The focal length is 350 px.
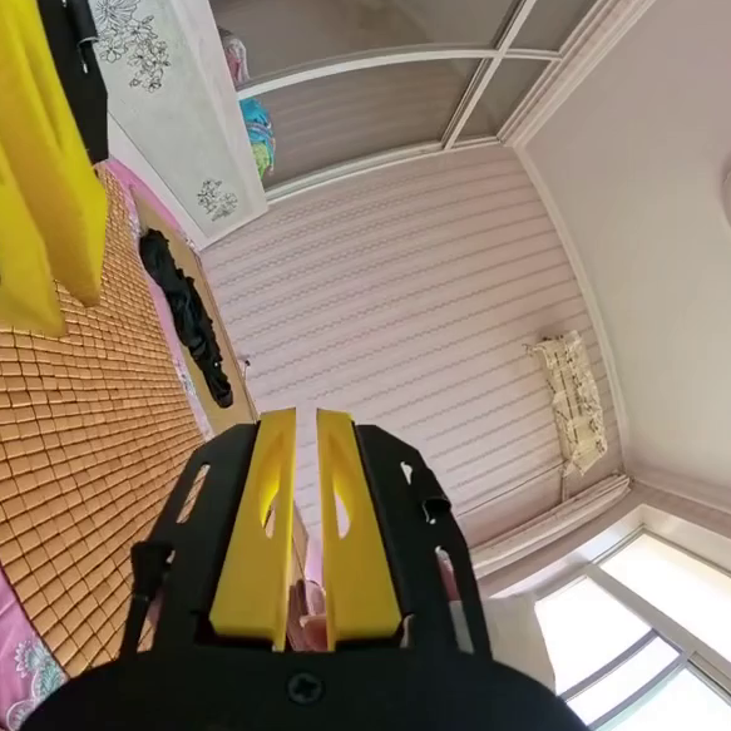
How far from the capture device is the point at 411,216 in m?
2.555

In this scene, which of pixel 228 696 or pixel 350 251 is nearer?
pixel 228 696

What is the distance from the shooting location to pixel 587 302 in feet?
9.187

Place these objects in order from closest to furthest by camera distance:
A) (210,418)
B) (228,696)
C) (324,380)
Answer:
(228,696) → (210,418) → (324,380)

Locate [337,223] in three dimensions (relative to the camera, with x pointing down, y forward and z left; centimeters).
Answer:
(-101.9, 243.8, 17.4)

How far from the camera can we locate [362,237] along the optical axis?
2.475 metres

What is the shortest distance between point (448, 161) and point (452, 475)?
2489 millimetres

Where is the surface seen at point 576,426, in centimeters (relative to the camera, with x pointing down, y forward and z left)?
(46.6, 274.3, -182.9)

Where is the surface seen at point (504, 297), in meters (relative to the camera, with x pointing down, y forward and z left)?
(-0.547, 2.701, -1.106)

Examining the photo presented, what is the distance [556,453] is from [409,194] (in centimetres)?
241.4

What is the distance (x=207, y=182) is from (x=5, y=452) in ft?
5.186

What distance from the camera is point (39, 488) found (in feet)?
0.954

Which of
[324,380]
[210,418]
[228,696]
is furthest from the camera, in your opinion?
[324,380]

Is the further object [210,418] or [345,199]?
[345,199]

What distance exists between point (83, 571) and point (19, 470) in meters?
0.154

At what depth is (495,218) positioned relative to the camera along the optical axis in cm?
269.8

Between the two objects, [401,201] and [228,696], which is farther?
[401,201]

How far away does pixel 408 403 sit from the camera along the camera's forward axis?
2535 millimetres

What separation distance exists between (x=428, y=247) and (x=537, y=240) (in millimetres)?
1028

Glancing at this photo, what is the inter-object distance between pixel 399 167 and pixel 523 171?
3.829 feet

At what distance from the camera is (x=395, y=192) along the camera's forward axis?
253.1cm

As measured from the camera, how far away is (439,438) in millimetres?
2590

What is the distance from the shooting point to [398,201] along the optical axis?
253.4 centimetres
